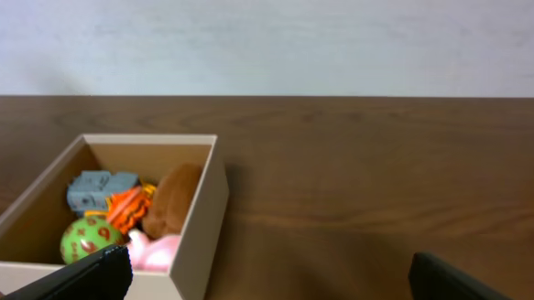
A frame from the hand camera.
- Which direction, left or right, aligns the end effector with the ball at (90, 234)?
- left
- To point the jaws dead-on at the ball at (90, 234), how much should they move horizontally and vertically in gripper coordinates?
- 19.3cm to the left, then 13.2cm down
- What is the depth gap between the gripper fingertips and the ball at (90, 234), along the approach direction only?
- ~18.6cm
